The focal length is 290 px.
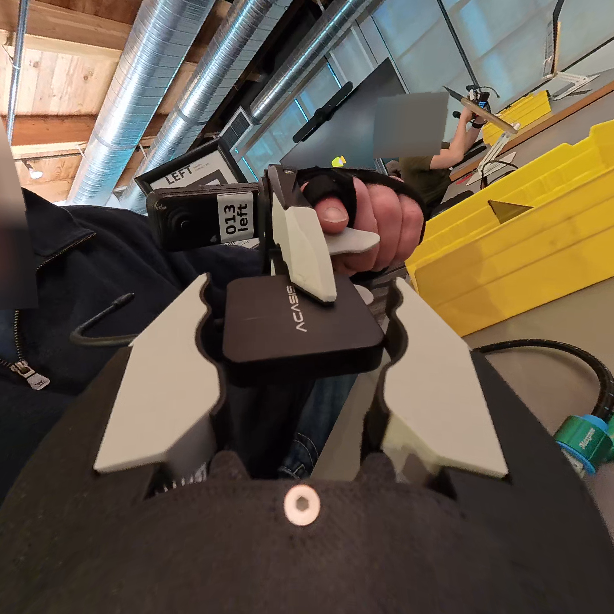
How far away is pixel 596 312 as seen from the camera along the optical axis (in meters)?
0.265

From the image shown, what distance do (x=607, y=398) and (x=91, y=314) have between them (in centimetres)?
41.9

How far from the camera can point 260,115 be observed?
177.92 inches

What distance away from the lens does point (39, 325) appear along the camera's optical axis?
0.275 m

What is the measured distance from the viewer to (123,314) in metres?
0.313

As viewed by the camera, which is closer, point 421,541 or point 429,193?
point 421,541

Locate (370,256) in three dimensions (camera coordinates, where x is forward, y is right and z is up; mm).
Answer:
(202, 43, 35)

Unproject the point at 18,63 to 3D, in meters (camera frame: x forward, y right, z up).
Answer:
(2.079, -2.115, 1.789)

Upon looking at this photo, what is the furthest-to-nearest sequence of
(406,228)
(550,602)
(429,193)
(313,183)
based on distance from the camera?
1. (429,193)
2. (406,228)
3. (313,183)
4. (550,602)

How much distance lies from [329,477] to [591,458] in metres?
0.191

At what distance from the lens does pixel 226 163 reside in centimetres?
78.0

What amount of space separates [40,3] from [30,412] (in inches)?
145.69

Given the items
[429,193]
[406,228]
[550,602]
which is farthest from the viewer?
[429,193]

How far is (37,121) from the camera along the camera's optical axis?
306.7cm

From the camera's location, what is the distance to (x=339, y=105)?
338.7cm

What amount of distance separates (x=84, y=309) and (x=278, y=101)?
519.0 centimetres

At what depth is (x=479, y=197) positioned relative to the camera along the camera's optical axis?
44.7 cm

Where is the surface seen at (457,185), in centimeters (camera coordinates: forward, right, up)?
(139.0, 71.1, 57.8)

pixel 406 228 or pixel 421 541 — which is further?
pixel 406 228

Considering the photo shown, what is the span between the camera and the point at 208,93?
3.301m

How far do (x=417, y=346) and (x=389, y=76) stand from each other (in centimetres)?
385.1

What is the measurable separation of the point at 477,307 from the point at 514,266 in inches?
2.08

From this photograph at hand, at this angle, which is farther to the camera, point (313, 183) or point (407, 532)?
point (313, 183)
